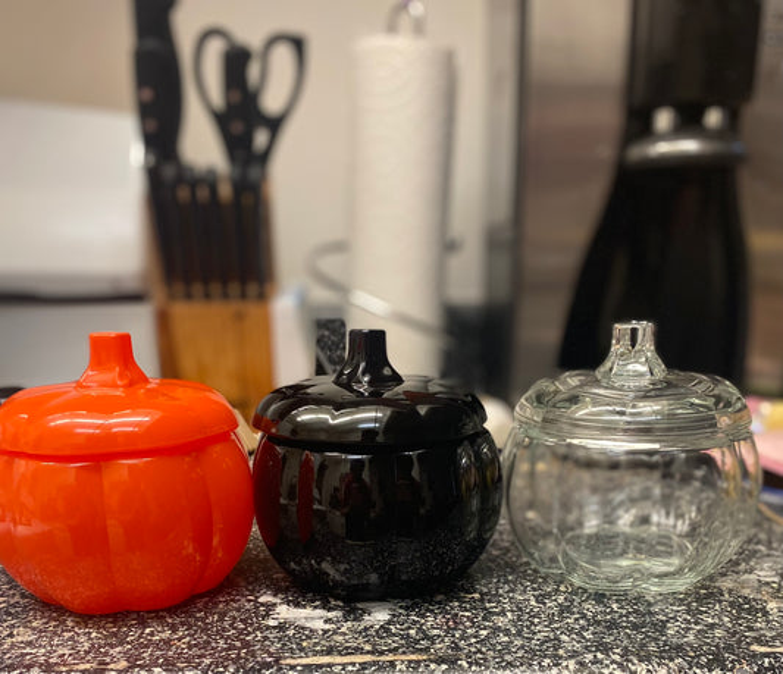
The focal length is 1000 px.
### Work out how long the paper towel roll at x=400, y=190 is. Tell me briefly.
close to 10.5 inches

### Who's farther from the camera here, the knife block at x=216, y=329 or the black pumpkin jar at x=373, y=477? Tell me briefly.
Farther: the knife block

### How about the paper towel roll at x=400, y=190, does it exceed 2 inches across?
yes

